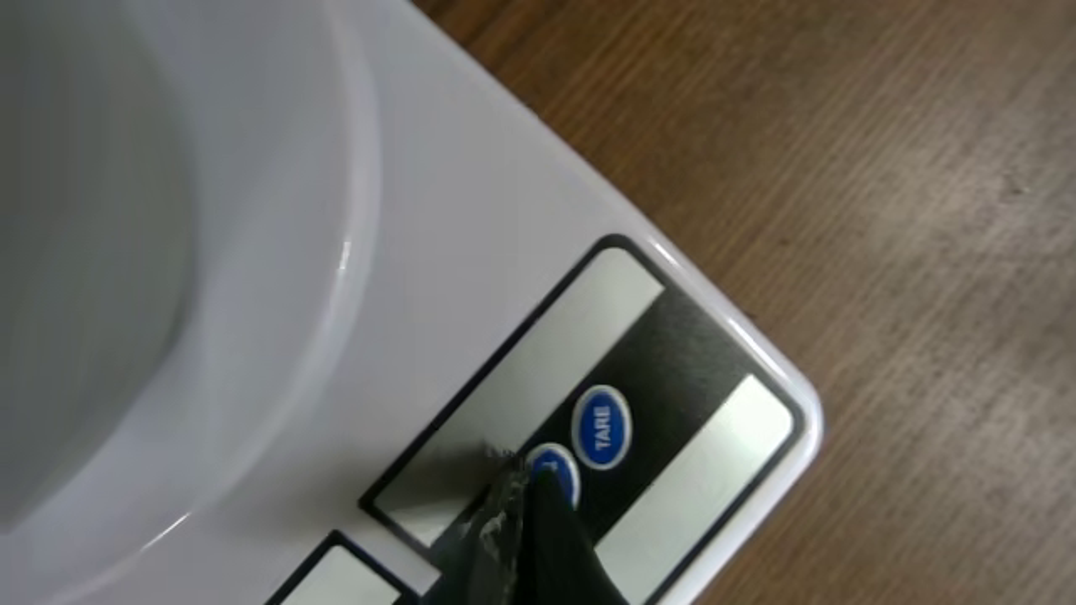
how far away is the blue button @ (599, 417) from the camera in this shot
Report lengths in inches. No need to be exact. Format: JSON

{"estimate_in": 4}

